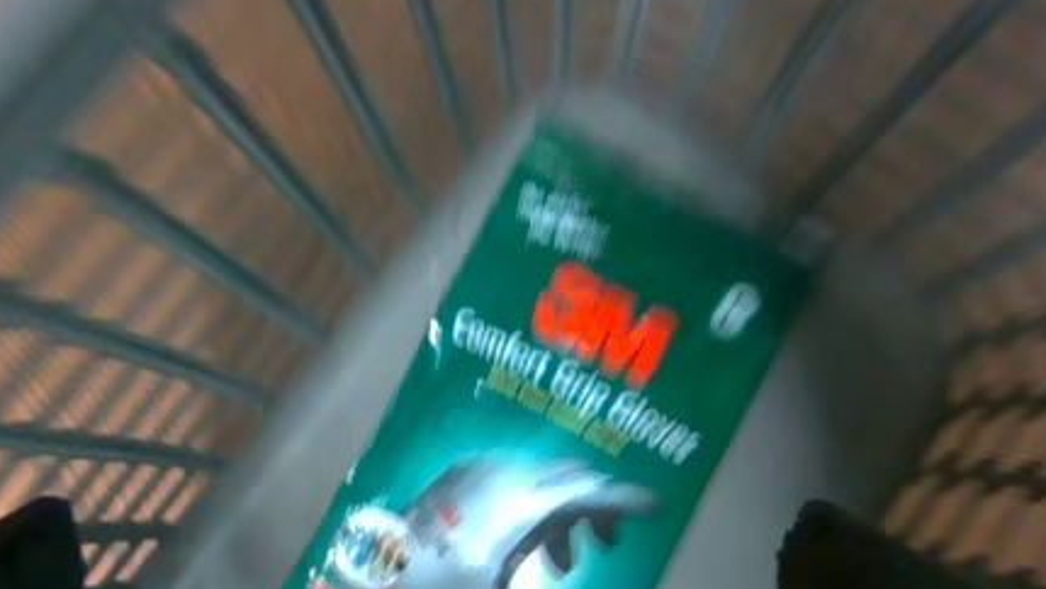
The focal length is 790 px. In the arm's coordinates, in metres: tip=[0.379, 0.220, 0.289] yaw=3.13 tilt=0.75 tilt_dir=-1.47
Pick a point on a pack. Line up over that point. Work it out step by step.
Pack: pixel (475, 578)
Going straight down, the gripper lands at: (482, 510)
Error right in the image: about -0.004 m
Error up in the image: about -0.027 m
Image right, in the arm's axes = (cos(yaw), sin(yaw)) = (cos(3.13), sin(3.13)) = (-1.000, 0.012)
Image up, in the arm's axes = (-sin(yaw), cos(yaw)) = (-0.012, -1.000)
Move = error right * image right + error up * image up = -0.004 * (-1.000, 0.012) + (-0.027) * (-0.012, -1.000) = (0.004, 0.027) m
Target = tip + move = (0.379, 0.220) + (0.004, 0.027) = (0.383, 0.247) m
Length of the move = sqrt(0.004^2 + 0.027^2) = 0.027 m
Lined up to begin with (within 0.02 m)? 0.027 >= 0.02, so no
